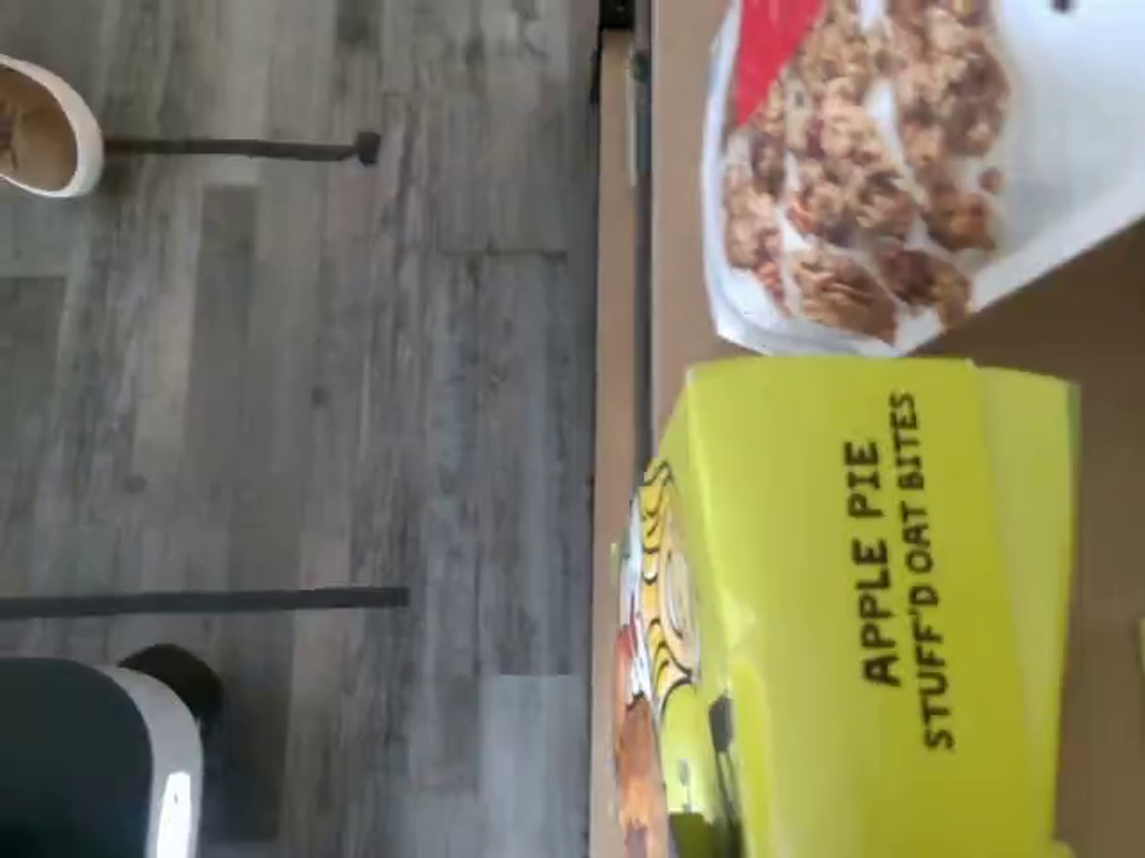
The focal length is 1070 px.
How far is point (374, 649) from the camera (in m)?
0.99
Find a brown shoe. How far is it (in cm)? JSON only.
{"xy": [49, 133], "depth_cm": 102.7}
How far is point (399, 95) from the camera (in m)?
1.14
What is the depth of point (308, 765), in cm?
96.5
